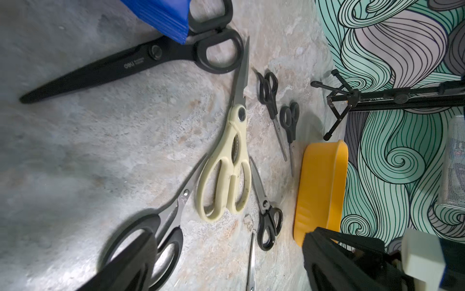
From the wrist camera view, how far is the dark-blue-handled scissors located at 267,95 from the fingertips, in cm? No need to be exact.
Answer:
Something like 19cm.
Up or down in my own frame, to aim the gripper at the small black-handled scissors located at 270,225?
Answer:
In the gripper frame, the vertical direction toward the small black-handled scissors located at 270,225 is down.
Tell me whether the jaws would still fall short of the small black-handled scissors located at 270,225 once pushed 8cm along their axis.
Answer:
Yes
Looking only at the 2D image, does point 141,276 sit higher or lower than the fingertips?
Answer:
In the 2D image, point 141,276 appears lower than the fingertips.
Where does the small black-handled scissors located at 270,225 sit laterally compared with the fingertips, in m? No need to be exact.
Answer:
0.07m to the right to line up with the small black-handled scissors located at 270,225.
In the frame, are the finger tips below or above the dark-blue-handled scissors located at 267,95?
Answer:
The finger tips appear below the dark-blue-handled scissors located at 267,95 in the frame.
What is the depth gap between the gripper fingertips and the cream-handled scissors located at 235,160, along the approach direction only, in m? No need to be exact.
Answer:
Close to 0.10m.
